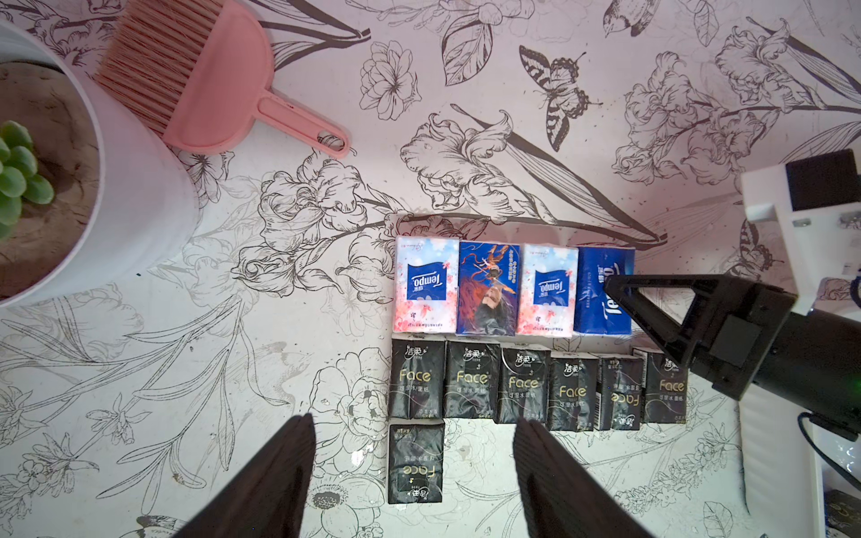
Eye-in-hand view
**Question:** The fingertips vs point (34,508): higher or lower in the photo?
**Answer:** Higher.

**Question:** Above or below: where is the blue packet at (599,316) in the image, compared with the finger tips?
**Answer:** Above.

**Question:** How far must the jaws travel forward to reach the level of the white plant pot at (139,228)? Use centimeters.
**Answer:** 9.9 centimeters.

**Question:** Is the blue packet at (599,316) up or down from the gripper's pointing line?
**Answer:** Down.

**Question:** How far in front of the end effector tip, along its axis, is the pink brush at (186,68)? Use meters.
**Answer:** 0.225 meters.

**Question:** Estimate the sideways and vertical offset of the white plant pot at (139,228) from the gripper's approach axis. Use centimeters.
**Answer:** Left: 15.7 centimeters and up: 2.7 centimeters.

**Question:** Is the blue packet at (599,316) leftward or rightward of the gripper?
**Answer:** Right.

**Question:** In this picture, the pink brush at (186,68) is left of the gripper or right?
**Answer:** Left.

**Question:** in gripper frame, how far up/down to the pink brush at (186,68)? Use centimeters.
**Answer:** Up: 11.0 centimeters.

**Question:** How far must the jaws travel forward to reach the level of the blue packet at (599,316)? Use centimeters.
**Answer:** 14.8 centimeters.

